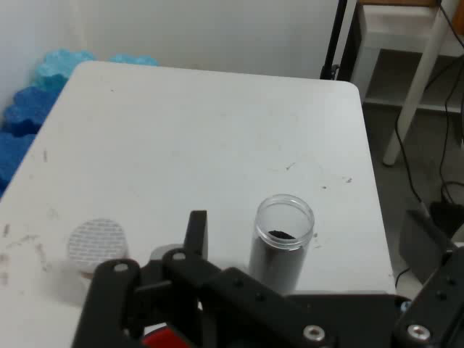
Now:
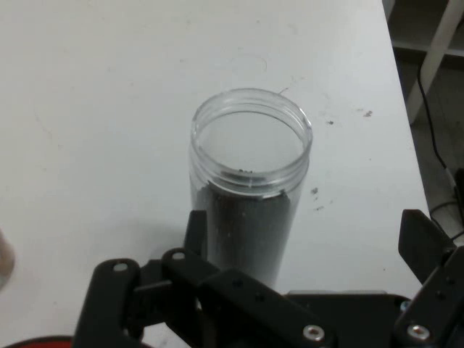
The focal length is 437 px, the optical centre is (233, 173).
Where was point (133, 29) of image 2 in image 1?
[185, 120]
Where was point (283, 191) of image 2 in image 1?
[300, 246]
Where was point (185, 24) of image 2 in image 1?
[221, 115]
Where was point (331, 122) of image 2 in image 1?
[324, 187]
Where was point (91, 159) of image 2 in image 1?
[171, 217]
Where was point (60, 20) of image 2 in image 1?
[135, 115]
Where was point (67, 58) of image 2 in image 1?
[144, 144]
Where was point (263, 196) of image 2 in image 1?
[290, 249]
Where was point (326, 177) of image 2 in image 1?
[322, 225]
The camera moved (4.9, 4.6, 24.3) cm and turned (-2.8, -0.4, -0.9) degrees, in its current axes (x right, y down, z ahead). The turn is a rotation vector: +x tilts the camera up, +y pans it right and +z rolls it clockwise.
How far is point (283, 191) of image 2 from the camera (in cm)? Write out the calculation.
Match in image 1: (300, 246)
Lens distortion: small
Corrected for the turn = (300, 246) rotated by (2.8, 0.4, 0.9) degrees = (302, 225)
Disparity in y = 225 - 191 = 34 px
Pixels from centre = 225 - 173 = 52 px
Depth = (focal length * move down - pixels from centre * move ahead) / disparity = (437 * 4.6 - 52 * 24.3) / 34 = (2010.2 - 1263.6) / 34 = 746.6 / 34 = 22.0 cm
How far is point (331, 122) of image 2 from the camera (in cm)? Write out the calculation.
Match in image 1: (324, 187)
Lens distortion: small
Corrected for the turn = (324, 187) rotated by (2.8, 0.4, 0.9) degrees = (327, 167)
Disparity in y = 167 - 122 = 45 px
Pixels from centre = 167 - 173 = -6 px
Depth = (focal length * move down - pixels from centre * move ahead) / disparity = (437 * 4.6 - (-6) * 24.3) / 45 = (2010.2 - (-145.8)) / 45 = 2156 / 45 = 47.9 cm
